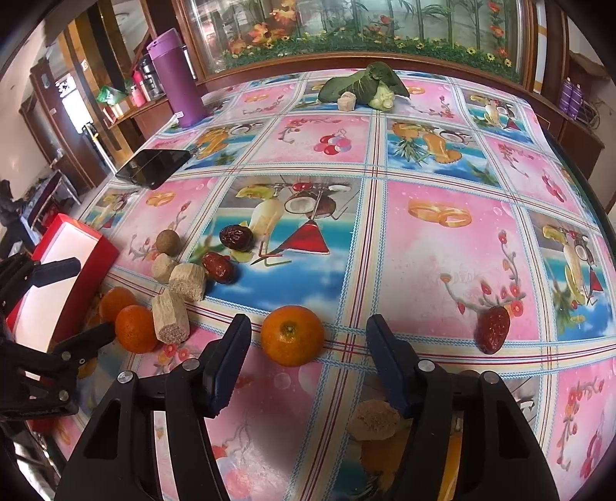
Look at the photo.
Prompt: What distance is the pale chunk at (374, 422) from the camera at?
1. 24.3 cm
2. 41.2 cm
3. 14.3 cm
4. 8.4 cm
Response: 4. 8.4 cm

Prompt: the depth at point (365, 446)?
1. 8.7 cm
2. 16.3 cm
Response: 1. 8.7 cm

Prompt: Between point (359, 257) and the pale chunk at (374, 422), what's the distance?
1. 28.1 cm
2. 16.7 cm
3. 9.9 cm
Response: 3. 9.9 cm

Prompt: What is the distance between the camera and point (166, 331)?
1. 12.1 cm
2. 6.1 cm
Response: 1. 12.1 cm

